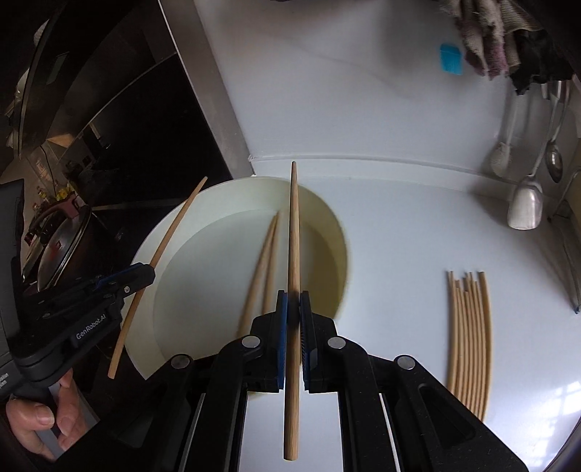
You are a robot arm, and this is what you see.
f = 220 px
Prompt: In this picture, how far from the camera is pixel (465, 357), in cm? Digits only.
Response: 17.0

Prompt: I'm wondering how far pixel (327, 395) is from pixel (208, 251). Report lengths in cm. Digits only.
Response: 24.7

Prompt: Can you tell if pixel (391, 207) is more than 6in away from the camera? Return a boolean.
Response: True

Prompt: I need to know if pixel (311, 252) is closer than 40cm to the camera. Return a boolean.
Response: True

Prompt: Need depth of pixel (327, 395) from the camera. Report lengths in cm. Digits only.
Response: 19.3

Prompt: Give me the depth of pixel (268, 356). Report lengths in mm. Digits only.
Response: 73

